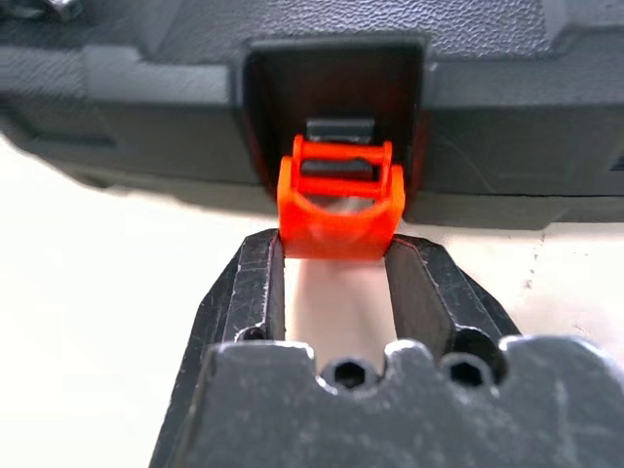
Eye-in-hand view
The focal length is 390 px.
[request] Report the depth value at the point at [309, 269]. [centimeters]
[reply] 11.9 cm
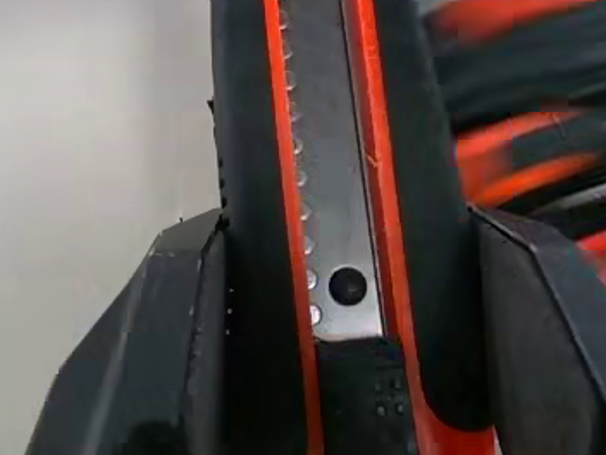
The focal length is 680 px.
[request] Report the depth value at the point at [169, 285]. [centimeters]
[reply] 7.2 cm
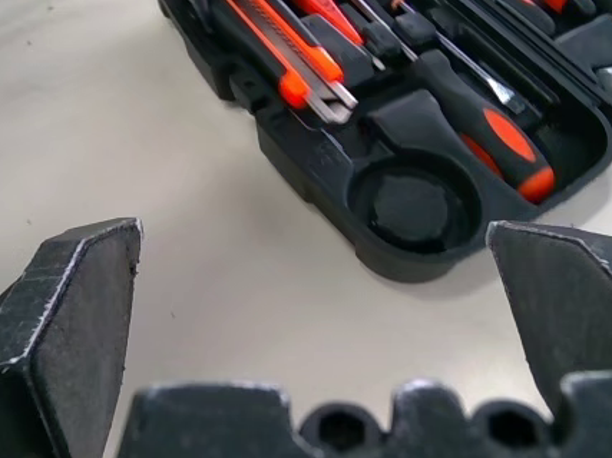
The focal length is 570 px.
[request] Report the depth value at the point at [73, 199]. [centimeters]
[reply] 24.7 cm
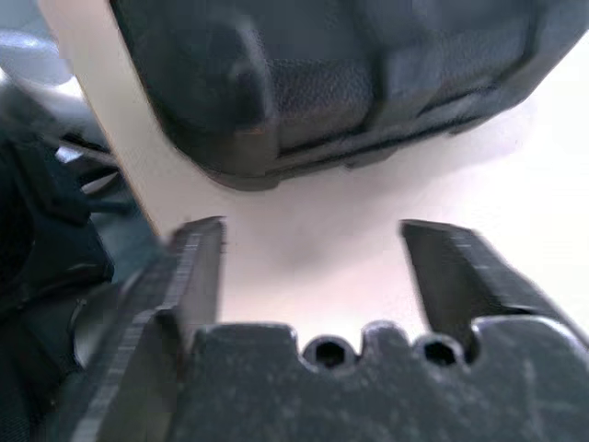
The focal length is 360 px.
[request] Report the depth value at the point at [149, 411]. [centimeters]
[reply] 6.3 cm
